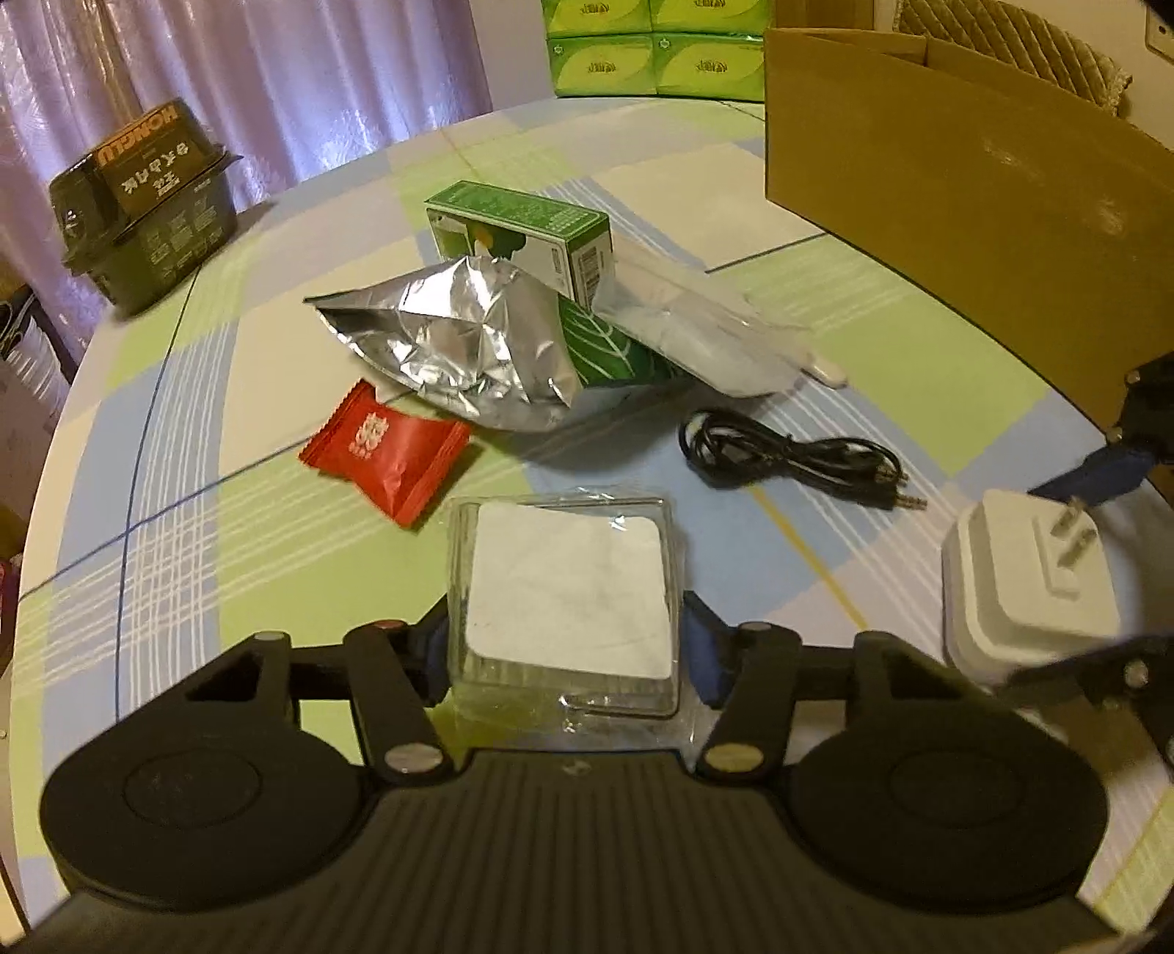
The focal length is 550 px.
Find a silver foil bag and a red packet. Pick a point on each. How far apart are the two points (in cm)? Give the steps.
Silver foil bag: pixel (470, 332), depth ≈ 21.7 cm
Red packet: pixel (397, 455), depth ≈ 20.8 cm
Offset in the image plane ≈ 5.7 cm
Depth offset = 21.7 - 20.8 = 0.9 cm
Straight-line distance = √(offset in the image plane² + depth offset²) = √(5.7² + 0.9²) = 5.8 cm
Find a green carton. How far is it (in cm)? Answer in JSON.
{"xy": [715, 67], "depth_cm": 46.5}
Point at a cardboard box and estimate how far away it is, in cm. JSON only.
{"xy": [1004, 194], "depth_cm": 17.3}
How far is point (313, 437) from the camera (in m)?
0.246
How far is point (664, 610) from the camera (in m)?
0.136
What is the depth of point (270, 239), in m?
0.419
